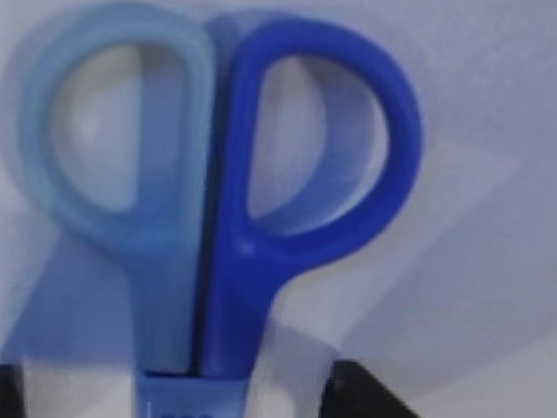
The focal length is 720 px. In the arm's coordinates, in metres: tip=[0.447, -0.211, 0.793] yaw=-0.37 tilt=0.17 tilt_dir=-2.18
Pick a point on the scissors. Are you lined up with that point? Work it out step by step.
Scissors: pixel (205, 269)
Where the gripper would land: (167, 384)
Gap right in the image ≈ 0.005 m
Gap up in the image ≈ 0.026 m
Image right, in the arm's axes = (cos(yaw), sin(yaw)) = (cos(-0.37), sin(-0.37)) = (0.932, -0.362)
Image up, in the arm's axes = (-sin(yaw), cos(yaw)) = (0.362, 0.932)
Move = gap right × image right + gap up × image up = 0.005 × (0.932, -0.362) + 0.026 × (0.362, 0.932) = (0.014, 0.022) m
Target = tip + move = (0.447, -0.211) + (0.014, 0.022) = (0.461, -0.189) m
Length of the move = √(0.014² + 0.022²) = 0.026 m
Lined up (within 0.02 m)? 0.026 ≥ 0.02, so no
